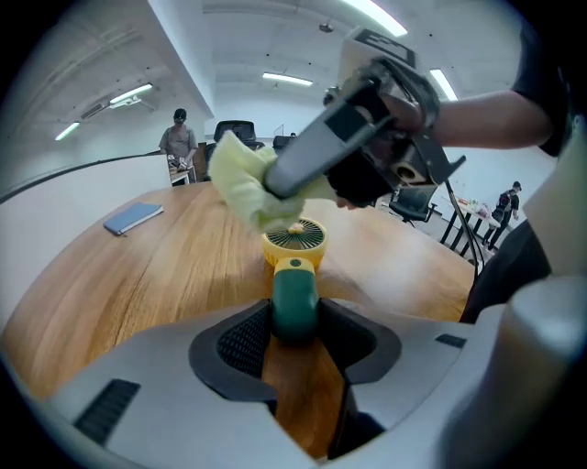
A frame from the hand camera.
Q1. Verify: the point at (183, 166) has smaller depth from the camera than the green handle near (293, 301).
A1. No

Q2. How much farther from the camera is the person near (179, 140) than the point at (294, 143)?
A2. Approximately 130.2 cm.

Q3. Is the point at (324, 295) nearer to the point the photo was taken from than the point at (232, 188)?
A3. No

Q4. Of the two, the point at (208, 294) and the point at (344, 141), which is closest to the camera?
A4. The point at (344, 141) is nearer the lens.

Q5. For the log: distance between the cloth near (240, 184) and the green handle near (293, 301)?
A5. My estimate is 9.5 cm.

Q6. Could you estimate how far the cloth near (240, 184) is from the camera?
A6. 10.5 cm, roughly.

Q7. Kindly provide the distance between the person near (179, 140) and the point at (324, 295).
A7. 248.0 cm

